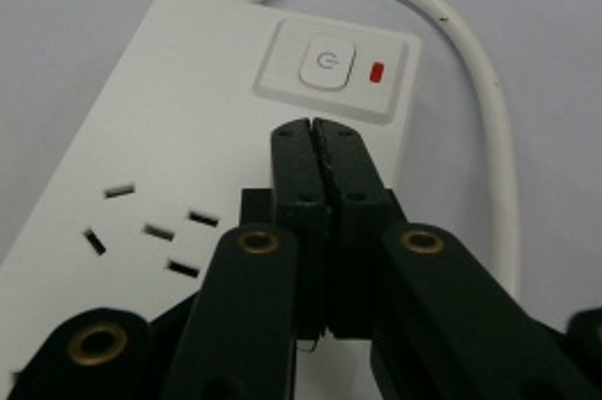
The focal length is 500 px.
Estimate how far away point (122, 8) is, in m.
0.192
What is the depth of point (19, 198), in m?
0.153
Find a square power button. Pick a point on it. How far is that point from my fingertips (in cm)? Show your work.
Where the fingertips would meet: at (307, 157), depth ≈ 11.2 cm
Square power button: at (327, 65), depth ≈ 13.8 cm
Forward = object depth - fingertip depth = 13.8 - 11.2 = 2.6 cm
Right of the fingertips ≈ 0.8 cm
Down from the fingertips ≈ -2.4 cm
Total distance = √(forward² + right² + down²) = √(2.6² + 0.8² + (-2.4)²) = 3.6 cm
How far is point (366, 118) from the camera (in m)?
0.130
